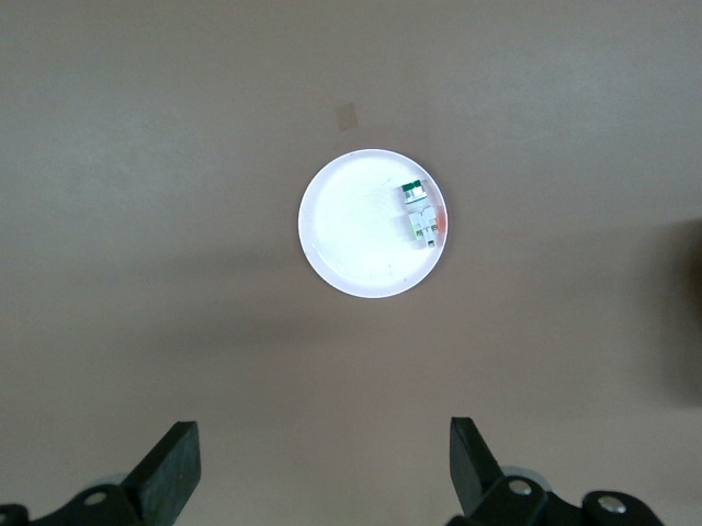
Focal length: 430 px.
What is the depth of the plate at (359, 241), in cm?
53.8
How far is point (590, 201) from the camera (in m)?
0.513
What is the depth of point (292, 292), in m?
0.564
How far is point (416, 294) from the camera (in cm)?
55.3
